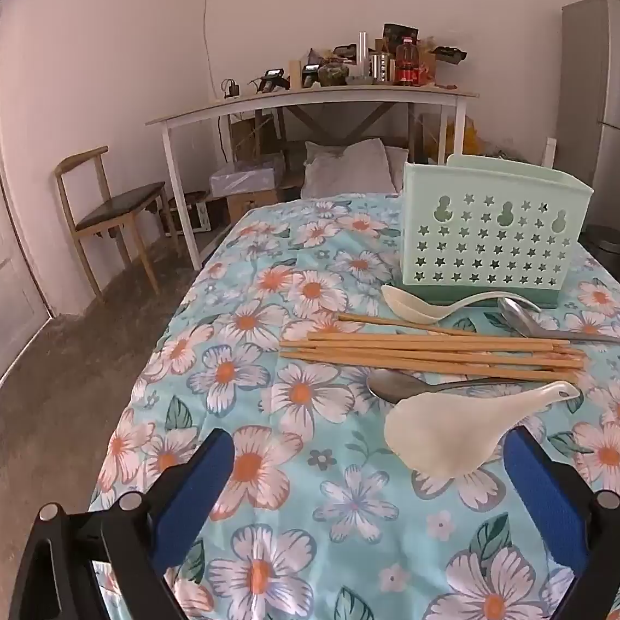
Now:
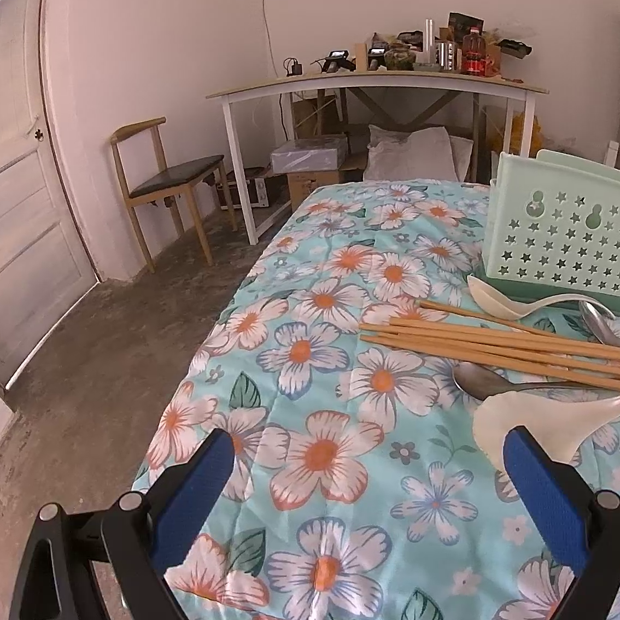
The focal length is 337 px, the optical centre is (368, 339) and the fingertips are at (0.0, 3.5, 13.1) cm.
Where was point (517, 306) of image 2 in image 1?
[434, 310]
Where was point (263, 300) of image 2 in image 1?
[192, 327]
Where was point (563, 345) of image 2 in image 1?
[483, 342]
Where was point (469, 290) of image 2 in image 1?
[385, 299]
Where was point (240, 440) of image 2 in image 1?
[175, 458]
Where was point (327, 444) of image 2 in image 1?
[252, 456]
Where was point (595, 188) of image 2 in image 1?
[505, 186]
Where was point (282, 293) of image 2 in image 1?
[209, 318]
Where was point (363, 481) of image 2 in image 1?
[286, 489]
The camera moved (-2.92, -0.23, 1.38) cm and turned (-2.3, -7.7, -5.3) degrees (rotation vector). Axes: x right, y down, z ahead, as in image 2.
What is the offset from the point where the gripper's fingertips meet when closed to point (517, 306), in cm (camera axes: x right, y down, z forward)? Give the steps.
Same point in image 1: (434, 310)
Lens distortion: too large to triangulate
Depth ≈ 28.9 cm
Right of the camera ≈ 13.7 cm
Down from the camera ≈ -3.0 cm
From the fingertips = (right, down, depth) - fingertips = (13.7, -3.0, 28.9) - (0.0, 3.5, 13.1) = (13.7, -6.5, 15.8) cm
Between the fingers? no
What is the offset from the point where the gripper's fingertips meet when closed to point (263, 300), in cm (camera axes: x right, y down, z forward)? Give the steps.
Same point in image 1: (192, 327)
Lens distortion: too large to triangulate
Depth ≈ 28.7 cm
Right of the camera ≈ -9.4 cm
Down from the camera ≈ -3.4 cm
From the fingertips = (right, down, depth) - fingertips = (-9.4, -3.4, 28.7) - (0.0, 3.5, 13.1) = (-9.4, -6.9, 15.6) cm
Between the fingers? no
